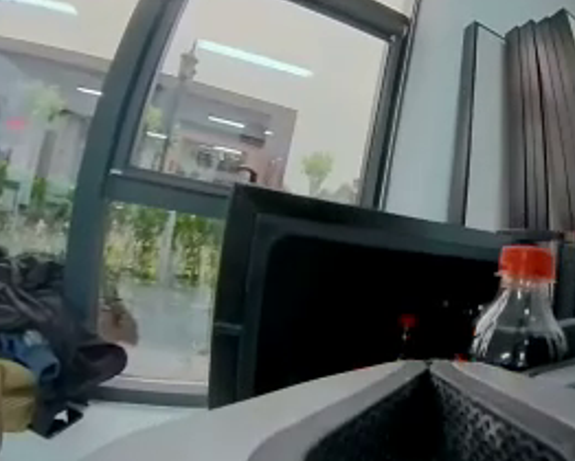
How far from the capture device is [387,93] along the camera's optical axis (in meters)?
1.114

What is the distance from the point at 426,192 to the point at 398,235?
2.178 ft

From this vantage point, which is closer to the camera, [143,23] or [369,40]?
[143,23]

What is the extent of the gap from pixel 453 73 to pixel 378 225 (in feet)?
2.855

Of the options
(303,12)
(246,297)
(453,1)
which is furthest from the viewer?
(303,12)

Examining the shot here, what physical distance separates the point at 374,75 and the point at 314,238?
3.606ft

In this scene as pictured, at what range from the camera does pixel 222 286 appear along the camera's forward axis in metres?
0.258

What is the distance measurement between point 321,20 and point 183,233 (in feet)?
2.858

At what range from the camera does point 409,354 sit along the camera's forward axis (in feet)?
1.452

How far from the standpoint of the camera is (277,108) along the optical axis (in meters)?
1.106

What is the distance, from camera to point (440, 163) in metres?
0.867

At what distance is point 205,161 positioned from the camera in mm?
1077

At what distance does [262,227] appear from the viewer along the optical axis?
26.0 centimetres

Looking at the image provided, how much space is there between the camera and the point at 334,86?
1.131 m

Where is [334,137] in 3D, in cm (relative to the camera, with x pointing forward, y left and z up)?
(114.3, -15.3, 32.6)

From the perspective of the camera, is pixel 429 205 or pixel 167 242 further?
pixel 167 242

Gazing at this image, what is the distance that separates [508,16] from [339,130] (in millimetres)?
789

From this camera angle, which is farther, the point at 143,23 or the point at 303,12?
the point at 303,12

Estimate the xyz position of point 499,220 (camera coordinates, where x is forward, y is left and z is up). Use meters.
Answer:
(0.775, -0.566, 0.022)

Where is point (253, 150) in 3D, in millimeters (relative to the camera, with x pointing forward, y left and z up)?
(1100, 115, 254)

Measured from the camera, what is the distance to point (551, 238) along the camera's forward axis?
11.58 inches

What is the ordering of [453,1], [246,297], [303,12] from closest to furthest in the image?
[246,297], [453,1], [303,12]

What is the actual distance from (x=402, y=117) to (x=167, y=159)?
0.774m
